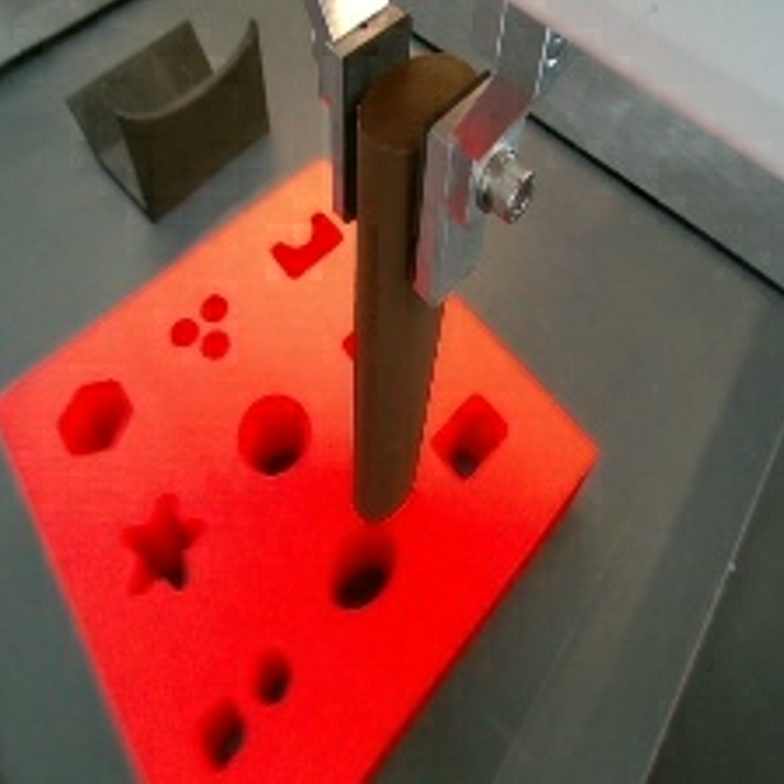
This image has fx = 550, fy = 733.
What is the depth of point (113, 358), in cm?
30.4
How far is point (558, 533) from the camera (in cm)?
31.1
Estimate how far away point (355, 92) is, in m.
0.127
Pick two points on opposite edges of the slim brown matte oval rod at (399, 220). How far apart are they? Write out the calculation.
True span ~ 14.9 cm
Opposite edges: (357, 507), (424, 57)
Span in the image = sqrt((424 - 357)**2 + (507 - 57)**2) = 455 px
